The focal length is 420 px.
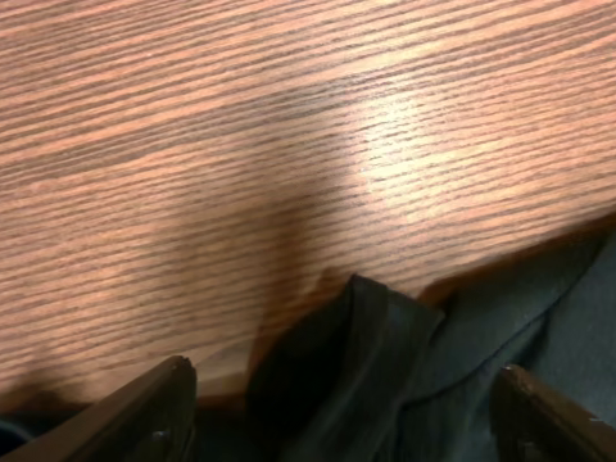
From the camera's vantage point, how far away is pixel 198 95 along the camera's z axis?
165 mm

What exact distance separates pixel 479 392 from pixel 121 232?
157 millimetres

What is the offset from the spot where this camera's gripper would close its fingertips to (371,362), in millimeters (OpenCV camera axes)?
(16, 15, 59)

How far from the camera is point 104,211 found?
0.566ft

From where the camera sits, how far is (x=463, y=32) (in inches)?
6.23

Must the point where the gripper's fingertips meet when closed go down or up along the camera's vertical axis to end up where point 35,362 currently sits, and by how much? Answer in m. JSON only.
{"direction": "down", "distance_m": 0.020}

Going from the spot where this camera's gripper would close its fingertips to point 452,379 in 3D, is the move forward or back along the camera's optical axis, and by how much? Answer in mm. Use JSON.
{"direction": "forward", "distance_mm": 61}

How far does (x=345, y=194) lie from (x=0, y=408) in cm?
16.9

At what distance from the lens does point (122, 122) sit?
168mm

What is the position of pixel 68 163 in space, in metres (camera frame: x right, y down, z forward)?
(-0.093, -0.026, 0.170)

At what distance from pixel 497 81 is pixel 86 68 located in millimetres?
159

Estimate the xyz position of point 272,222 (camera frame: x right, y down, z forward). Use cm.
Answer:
(-1.4, -0.3, 17.1)

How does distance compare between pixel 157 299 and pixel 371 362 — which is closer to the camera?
pixel 371 362

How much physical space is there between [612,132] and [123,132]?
0.20m

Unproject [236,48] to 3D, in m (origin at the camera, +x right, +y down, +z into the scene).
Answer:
(-0.027, -0.070, 0.162)

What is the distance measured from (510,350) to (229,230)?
0.12 metres

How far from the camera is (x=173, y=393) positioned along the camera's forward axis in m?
0.09

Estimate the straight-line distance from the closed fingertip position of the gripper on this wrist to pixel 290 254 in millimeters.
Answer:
82

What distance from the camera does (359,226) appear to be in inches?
6.67

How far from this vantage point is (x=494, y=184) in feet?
0.54

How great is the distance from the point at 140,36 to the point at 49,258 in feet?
0.31

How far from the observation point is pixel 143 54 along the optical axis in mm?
164

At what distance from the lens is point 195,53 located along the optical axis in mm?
163
